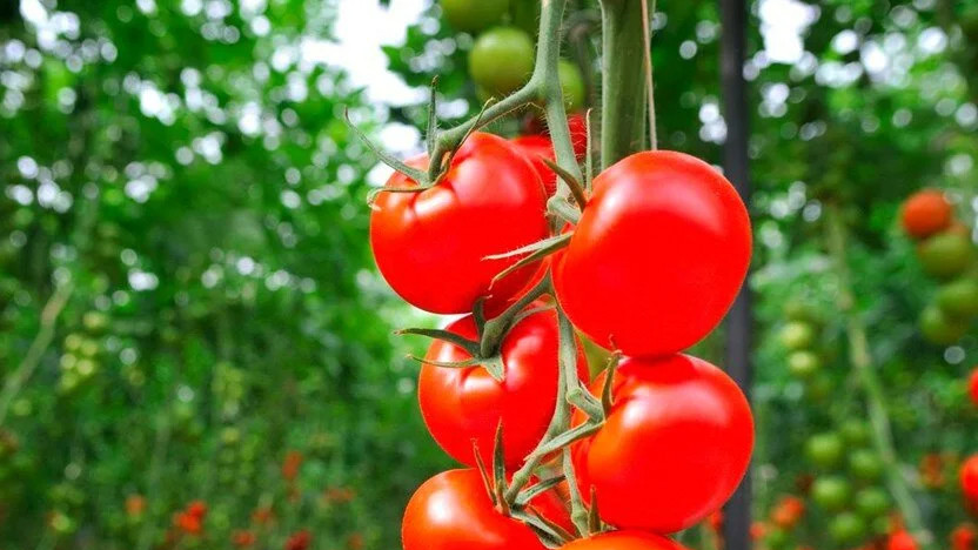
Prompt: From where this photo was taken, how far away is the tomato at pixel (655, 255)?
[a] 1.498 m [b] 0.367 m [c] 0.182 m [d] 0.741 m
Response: b

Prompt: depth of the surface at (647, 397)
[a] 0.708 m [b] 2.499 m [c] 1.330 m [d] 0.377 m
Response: d

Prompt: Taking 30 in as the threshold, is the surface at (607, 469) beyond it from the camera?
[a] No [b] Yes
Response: a

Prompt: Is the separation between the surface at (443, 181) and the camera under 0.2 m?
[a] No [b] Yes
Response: a

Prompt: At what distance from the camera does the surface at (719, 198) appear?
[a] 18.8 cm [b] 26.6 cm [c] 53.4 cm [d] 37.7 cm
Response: d

